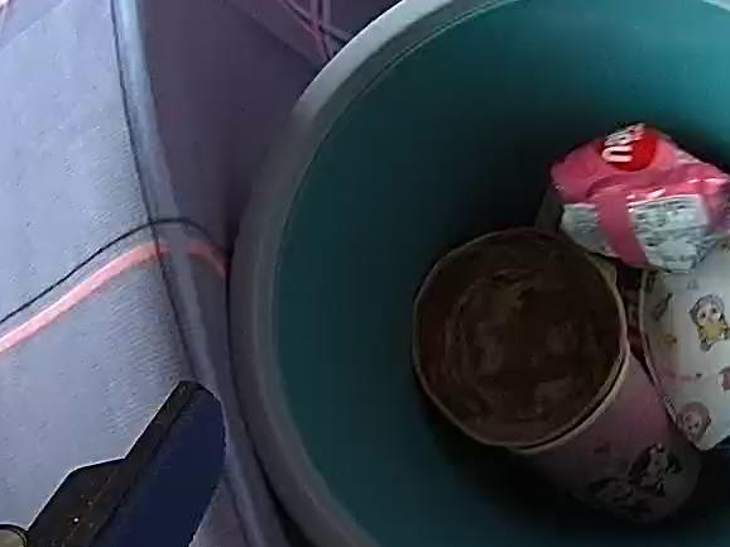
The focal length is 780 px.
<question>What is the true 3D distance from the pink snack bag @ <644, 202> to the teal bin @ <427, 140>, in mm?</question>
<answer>About 91mm</answer>
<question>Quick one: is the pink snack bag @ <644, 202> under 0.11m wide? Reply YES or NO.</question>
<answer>YES</answer>
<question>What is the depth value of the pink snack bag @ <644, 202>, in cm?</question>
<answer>About 30.7cm</answer>
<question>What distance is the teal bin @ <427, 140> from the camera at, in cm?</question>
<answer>About 31.5cm</answer>
